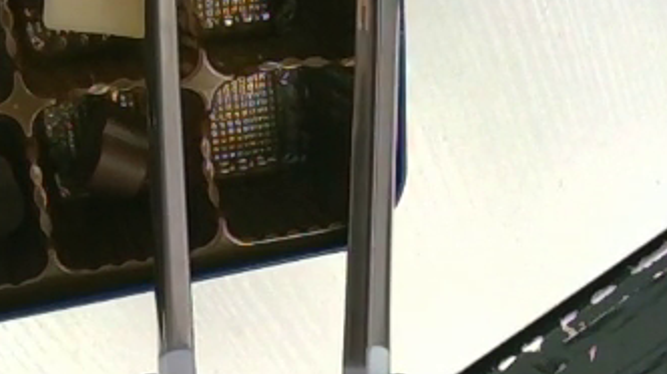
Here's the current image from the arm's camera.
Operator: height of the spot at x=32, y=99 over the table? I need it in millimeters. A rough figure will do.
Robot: 52 mm
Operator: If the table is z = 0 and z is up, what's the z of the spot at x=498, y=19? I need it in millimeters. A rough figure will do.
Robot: 0 mm
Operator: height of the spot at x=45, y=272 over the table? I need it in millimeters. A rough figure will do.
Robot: 51 mm
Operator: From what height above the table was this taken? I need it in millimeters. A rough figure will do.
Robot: 257 mm
